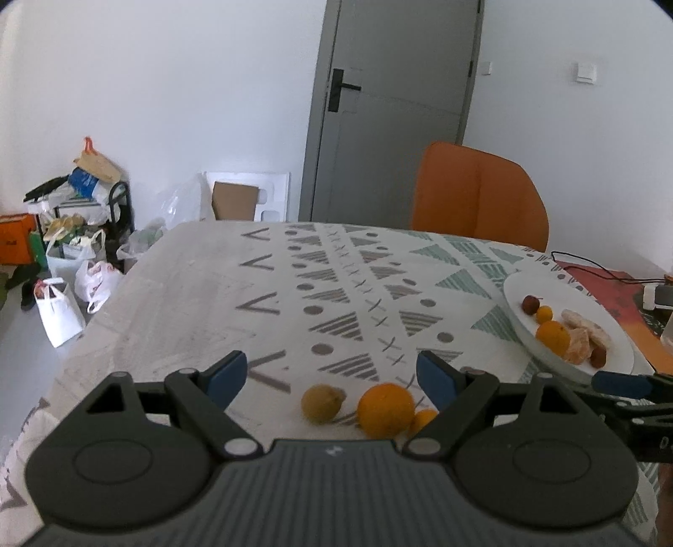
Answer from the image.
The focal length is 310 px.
[request] Depth estimate for pixel (130,103), please.
a. 232 cm
b. 121 cm
[reply] b. 121 cm
[request] Work out how far pixel (249,49) is from the camera's viewpoint.
a. 233 cm
b. 121 cm
[reply] b. 121 cm
[request] delta depth pixel (393,94) vs pixel (351,313)?
a. 60 cm
b. 112 cm
[reply] b. 112 cm
[request] i need the depth for pixel (432,25)
a. 28 cm
b. 58 cm
c. 122 cm
[reply] c. 122 cm
[request] What's the straight distance from pixel (249,49) over to pixel (130,103)?
a. 11 cm
b. 37 cm
c. 69 cm
d. 20 cm
[reply] c. 69 cm
[request] What is the true 3D distance from pixel (351,313) to pixel (393,94)?
a. 46 cm
b. 84 cm
c. 154 cm
[reply] c. 154 cm
[request] distance from camera to pixel (412,62)?
a. 422 cm
b. 133 cm
c. 237 cm
d. 75 cm
[reply] b. 133 cm
